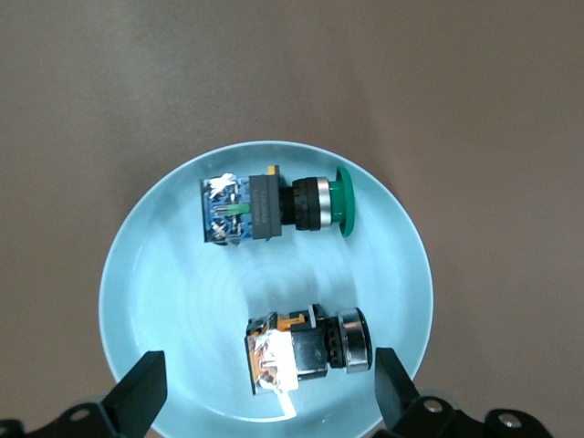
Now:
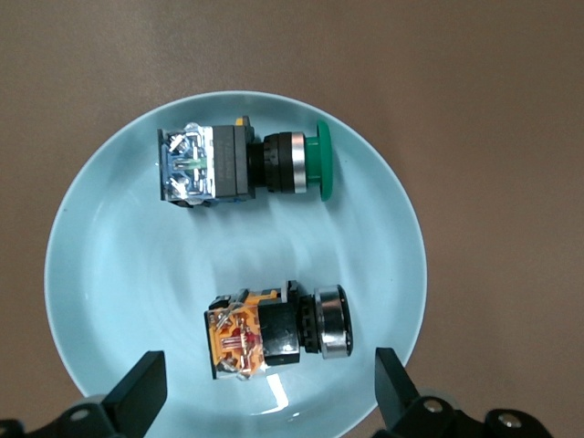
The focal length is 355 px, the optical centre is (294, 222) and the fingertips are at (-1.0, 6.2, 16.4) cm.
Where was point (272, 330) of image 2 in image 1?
[303, 351]
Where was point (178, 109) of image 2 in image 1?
[214, 156]
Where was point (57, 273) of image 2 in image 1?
[110, 303]
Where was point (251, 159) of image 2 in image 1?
[282, 203]
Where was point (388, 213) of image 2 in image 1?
[398, 243]
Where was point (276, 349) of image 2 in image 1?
[307, 366]
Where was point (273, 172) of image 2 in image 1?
[303, 215]
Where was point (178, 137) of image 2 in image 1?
[217, 185]
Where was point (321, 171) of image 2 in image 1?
[345, 213]
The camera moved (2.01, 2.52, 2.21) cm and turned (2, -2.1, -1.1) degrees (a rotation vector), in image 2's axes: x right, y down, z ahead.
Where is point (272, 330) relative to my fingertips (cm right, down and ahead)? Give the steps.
Match in image 1: (303, 351)
Lens distortion: small
Without the rotation = (303, 351) rotated by (-2, 2.1, 1.1) degrees = (314, 366)
Disparity in x = 314 - 272 = 42 px
Pixels from centre = 314 - 294 = 20 px
Depth = (focal length × move right - pixels from centre × move ahead) / disparity = (355 × 2.01 - 20 × 2.21) / 42 = (713.55 - 44.2) / 42 = 669.35 / 42 = 15.9 cm
Right of the camera = (x - centre x) × depth / focal length = (272 - 294) × 15.9 / 355 = -1.0 cm
Down from the camera = (y - centre y) × depth / focal length = (330 - 222) × 15.9 / 355 = 4.8 cm
Offset = (right, down, depth) - fingertips = (-1.0, 4.8, 15.9) - (-1.0, 6.2, 16.4) = (0.0, -1.4, -0.5) cm
Would the fingertips close on that exact spot? maybe
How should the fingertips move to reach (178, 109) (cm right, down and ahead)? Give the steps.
Match in image 1: (214, 156)
Lens distortion: small
Without the rotation = (214, 156) rotated by (-2, 2.1, 1.1) degrees = (229, 168)
Disparity in y = 168 - 109 = 59 px
Pixels from centre = 168 - 222 = -54 px
Depth = (focal length × move down - pixels from centre × move ahead) / disparity = (355 × 2.52 - (-54) × 2.21) / 59 = (894.6 - (-119.34)) / 59 = 1013.94 / 59 = 17.2 cm
Right of the camera = (x - centre x) × depth / focal length = (178 - 294) × 17.2 / 355 = -5.6 cm
Down from the camera = (y - centre y) × depth / focal length = (109 - 222) × 17.2 / 355 = -5.5 cm
Offset = (right, down, depth) - fingertips = (-5.6, -5.5, 17.2) - (-1.0, 6.2, 16.4) = (-4.6, -11.7, 0.8) cm
Would the fingertips close on that exact spot? no
